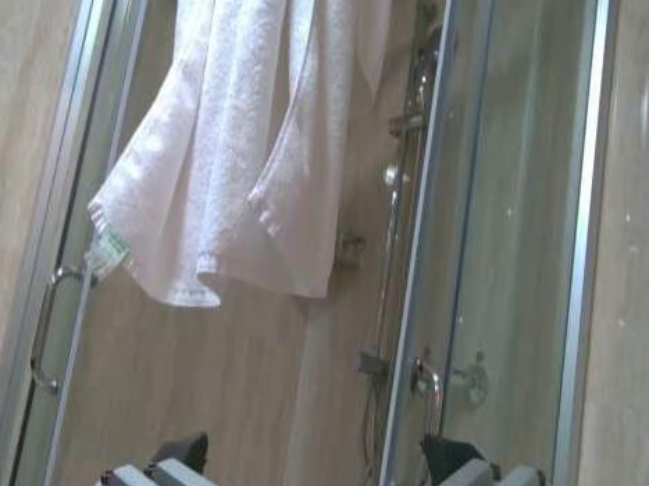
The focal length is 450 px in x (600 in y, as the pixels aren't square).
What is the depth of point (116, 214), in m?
0.538
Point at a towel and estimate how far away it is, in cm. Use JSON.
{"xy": [221, 192], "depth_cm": 50.0}
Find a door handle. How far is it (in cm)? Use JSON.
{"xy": [47, 383], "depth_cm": 72.4}
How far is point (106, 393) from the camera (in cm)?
119.7
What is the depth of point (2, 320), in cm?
105.1
